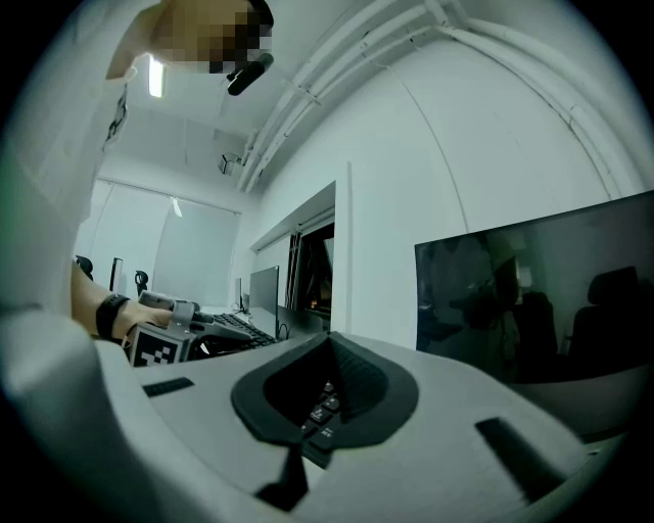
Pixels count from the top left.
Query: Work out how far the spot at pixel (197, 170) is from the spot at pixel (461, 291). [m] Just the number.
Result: 3.500
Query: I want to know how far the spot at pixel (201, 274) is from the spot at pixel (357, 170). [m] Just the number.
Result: 2.626
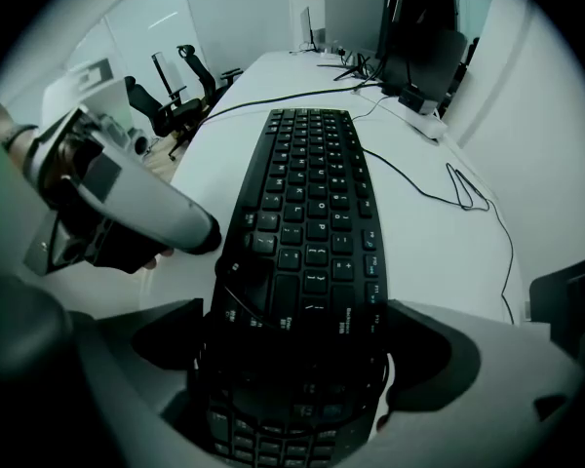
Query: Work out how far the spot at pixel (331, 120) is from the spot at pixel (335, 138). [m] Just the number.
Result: 0.058
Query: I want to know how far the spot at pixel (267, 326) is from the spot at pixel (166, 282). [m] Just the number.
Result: 0.121
